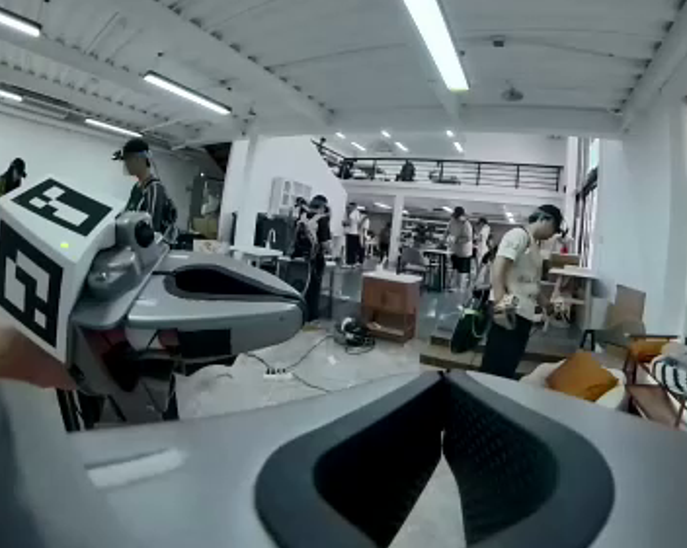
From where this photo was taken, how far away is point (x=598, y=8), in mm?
936 millimeters.

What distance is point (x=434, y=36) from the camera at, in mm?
1491 millimeters.

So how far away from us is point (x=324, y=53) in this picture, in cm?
252.0 centimeters.

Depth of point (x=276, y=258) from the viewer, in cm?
470.8 centimeters.

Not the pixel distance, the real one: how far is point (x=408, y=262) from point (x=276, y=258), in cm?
208.5 centimeters.

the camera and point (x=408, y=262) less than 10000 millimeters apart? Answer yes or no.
Yes.

